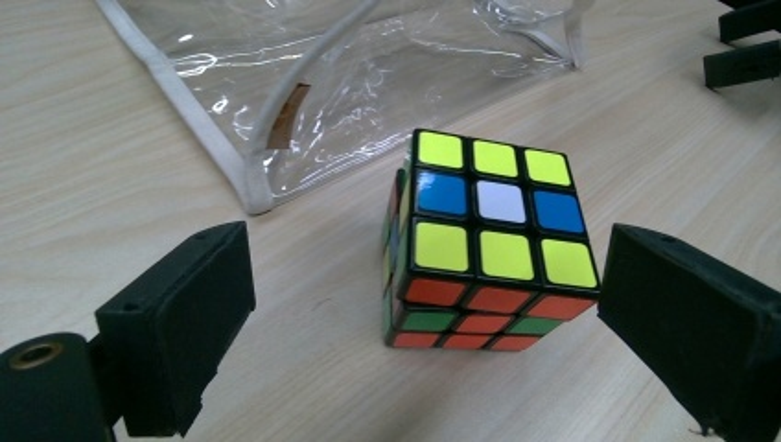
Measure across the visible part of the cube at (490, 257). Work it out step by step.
Actual span ≈ 7.7 cm
Endpoints: (490, 140), (490, 348)
Apparent span = 348 - 140 = 208 px
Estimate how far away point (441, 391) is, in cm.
14.6
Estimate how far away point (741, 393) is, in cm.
6.2
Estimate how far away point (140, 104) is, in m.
0.201
